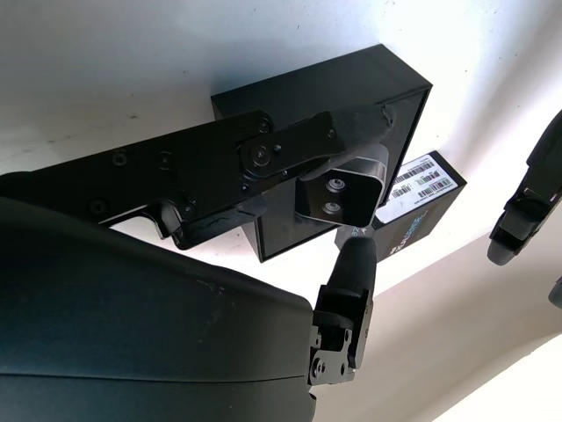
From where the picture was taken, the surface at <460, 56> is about 0.202 metres away.
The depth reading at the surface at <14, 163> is 0.122 metres.
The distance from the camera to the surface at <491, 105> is 0.276 metres.
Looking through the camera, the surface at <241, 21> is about 0.121 metres away.
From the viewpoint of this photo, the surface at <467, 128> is 0.288 metres away.
